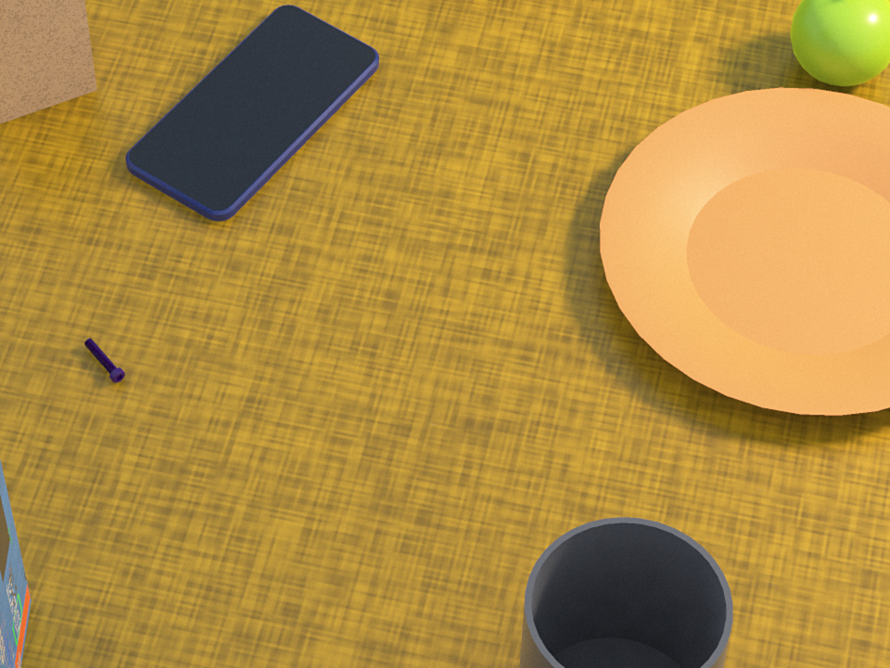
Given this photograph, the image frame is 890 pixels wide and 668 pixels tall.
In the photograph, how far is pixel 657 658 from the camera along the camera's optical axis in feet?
4.098

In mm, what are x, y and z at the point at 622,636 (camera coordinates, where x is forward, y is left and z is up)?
(1254, -85, -144)

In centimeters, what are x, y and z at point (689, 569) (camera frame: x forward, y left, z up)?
(118.2, -11.0, -10.6)

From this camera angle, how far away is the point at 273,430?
132.9cm

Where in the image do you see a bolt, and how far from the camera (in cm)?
(105, 361), 134.6 cm

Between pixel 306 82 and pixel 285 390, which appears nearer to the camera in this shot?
pixel 285 390

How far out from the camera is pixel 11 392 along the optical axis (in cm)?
134.0

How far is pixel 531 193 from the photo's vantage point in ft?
4.671

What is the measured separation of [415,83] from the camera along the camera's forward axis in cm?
147.0

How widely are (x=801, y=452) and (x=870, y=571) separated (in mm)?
75

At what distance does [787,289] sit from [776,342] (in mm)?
36

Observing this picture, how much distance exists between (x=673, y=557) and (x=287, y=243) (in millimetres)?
322

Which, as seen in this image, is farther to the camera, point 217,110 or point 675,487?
point 217,110

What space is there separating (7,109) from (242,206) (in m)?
0.144

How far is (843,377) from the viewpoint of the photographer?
1.340m

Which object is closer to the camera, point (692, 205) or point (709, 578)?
point (709, 578)

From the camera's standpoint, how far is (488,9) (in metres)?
1.504

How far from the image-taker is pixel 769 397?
1.326 metres
